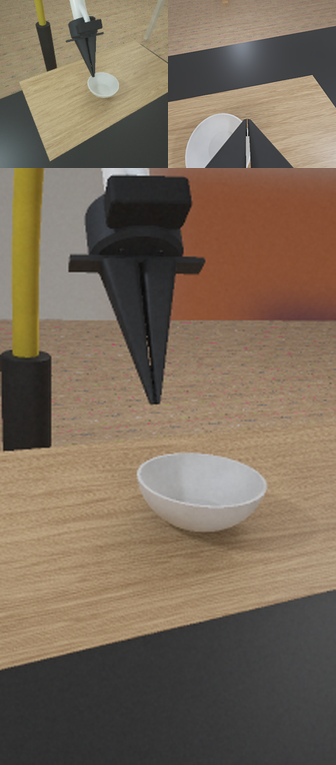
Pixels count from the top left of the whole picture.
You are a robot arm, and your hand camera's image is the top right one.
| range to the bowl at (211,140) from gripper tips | 14.7 cm |
